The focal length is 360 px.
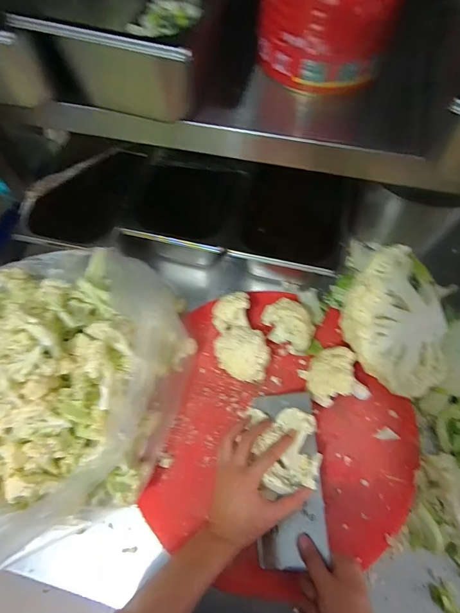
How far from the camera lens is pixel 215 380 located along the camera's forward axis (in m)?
0.553

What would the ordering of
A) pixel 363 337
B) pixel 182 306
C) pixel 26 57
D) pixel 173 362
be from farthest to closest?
pixel 182 306 → pixel 173 362 → pixel 363 337 → pixel 26 57

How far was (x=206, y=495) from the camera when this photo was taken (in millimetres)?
488

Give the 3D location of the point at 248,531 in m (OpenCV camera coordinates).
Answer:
(0.021, 0.253, 0.411)

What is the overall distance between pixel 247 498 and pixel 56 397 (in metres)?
0.260

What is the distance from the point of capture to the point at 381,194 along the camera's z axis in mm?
582

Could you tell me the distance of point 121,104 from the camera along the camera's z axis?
0.391m

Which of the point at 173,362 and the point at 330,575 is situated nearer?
the point at 330,575

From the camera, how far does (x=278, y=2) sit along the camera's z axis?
1.188ft

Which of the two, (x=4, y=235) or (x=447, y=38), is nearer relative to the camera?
(x=447, y=38)

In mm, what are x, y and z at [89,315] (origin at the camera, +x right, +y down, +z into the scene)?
(-195, 12, 506)

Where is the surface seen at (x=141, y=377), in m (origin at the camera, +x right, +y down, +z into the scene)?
(-0.113, 0.091, 0.467)

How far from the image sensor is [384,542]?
458 millimetres

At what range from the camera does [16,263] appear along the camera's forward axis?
0.509 meters

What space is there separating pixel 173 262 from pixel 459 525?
0.558 metres

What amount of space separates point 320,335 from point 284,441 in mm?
186

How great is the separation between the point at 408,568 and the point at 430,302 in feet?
1.114

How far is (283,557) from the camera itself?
1.460 ft

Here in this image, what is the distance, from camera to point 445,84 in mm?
459

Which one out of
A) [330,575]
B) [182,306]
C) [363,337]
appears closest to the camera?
[330,575]

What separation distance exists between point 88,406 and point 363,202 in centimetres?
51.5

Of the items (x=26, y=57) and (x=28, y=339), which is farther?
(x=28, y=339)

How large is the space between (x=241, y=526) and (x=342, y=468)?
0.540ft
